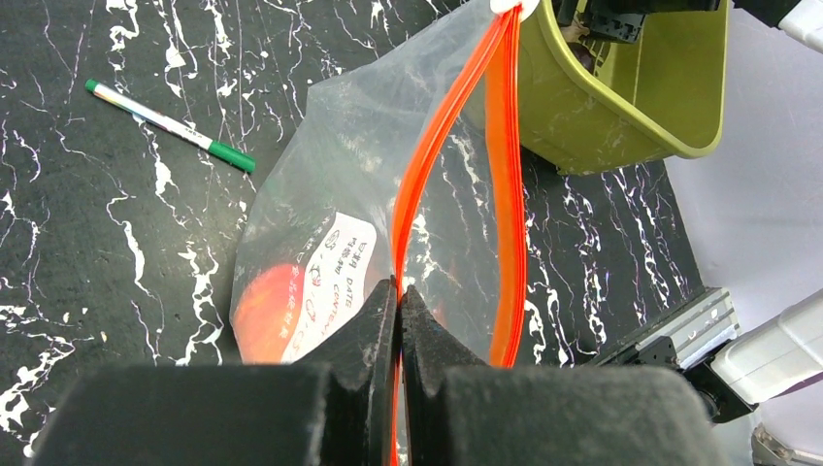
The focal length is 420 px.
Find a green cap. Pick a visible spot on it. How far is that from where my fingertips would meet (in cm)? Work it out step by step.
Where the fingertips would meet: pixel (398, 290), depth ≈ 14.9 cm
Green cap: pixel (221, 150), depth ≈ 36.3 cm
Forward = object depth - fingertip depth = 36.3 - 14.9 = 21.4 cm
Right of the fingertips ≈ -15.6 cm
Down from the fingertips ≈ -9.3 cm
Total distance = √(forward² + right² + down²) = √(21.4² + (-15.6)² + (-9.3)²) = 28.1 cm
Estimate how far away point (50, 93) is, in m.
0.318
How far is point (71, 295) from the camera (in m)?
0.307
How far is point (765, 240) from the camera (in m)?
0.627
